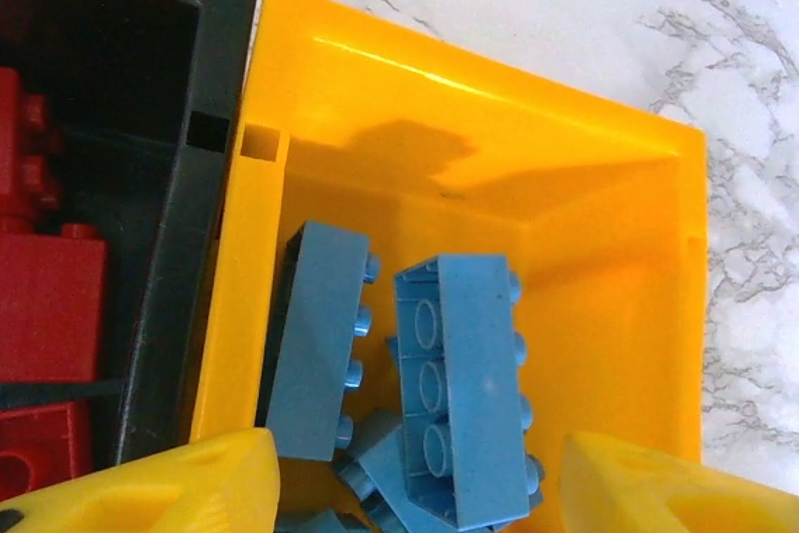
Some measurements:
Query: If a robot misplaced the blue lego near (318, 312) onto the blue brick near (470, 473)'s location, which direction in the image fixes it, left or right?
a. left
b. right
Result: a. left
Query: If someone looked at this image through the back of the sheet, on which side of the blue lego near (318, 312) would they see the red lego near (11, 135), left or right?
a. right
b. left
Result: a. right
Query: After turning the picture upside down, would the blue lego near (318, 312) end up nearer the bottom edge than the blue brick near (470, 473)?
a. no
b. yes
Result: b. yes
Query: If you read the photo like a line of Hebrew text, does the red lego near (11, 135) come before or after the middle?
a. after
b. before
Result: a. after
